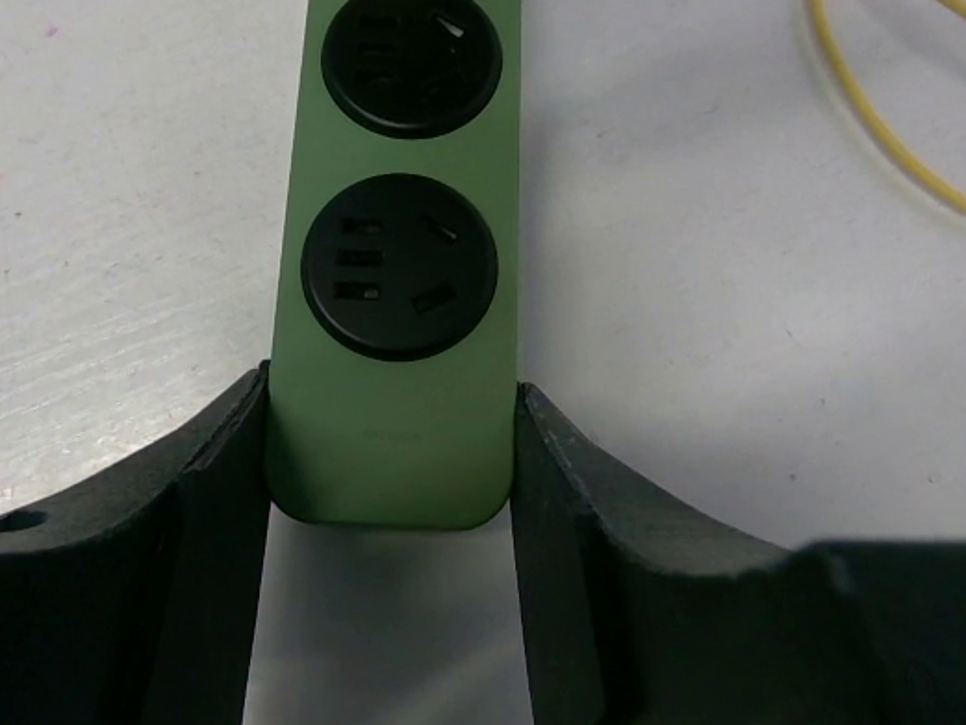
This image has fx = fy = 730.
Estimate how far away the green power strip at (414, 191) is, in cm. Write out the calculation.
True size ~ 4.3 cm
Edges: (290, 185), (517, 196)
Apparent size = sqrt((517 - 290)**2 + (196 - 185)**2) = 227 px
Depth = focal length * true size / apparent size = 730 * 4.3 / 227 = 13.8 cm
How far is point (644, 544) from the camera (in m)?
0.07
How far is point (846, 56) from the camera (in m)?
0.19
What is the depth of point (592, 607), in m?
0.07
